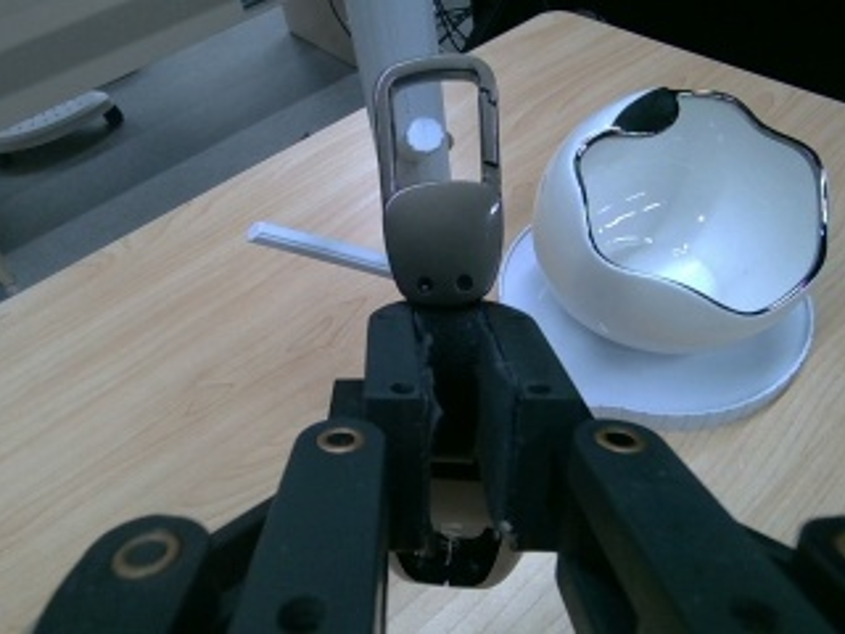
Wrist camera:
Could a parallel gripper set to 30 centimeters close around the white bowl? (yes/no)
Yes
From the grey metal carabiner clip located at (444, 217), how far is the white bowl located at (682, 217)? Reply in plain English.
27.6 centimeters
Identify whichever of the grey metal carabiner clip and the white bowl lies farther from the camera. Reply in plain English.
The white bowl is further away.
